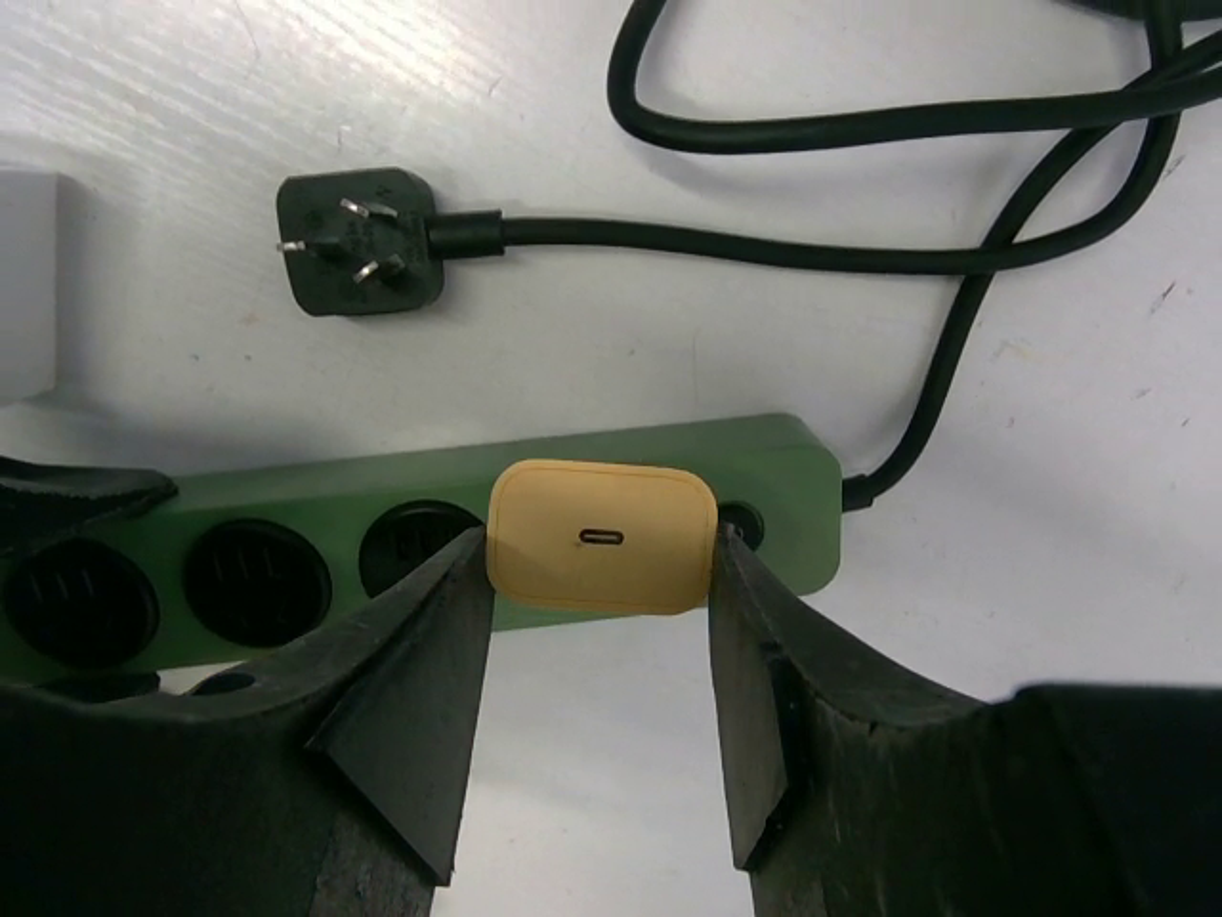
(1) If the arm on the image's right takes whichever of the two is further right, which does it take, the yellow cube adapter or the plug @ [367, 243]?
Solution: The yellow cube adapter
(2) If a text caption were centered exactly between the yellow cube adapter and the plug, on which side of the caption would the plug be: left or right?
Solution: Left
